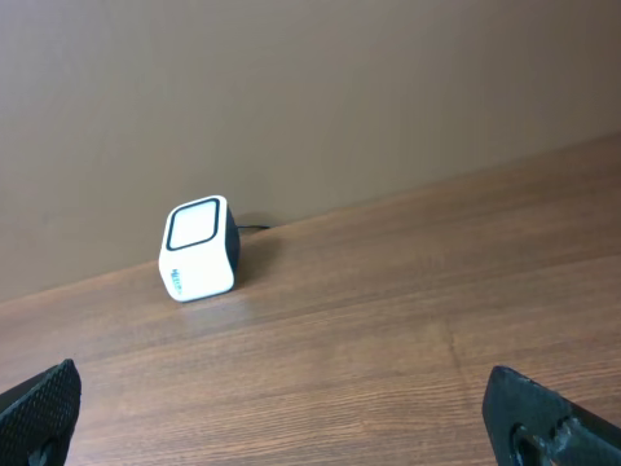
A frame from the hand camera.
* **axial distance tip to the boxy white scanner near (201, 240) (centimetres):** 39.4
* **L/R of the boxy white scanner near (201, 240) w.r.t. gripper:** left
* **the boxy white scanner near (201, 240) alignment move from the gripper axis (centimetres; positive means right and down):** -10.2, 15.3
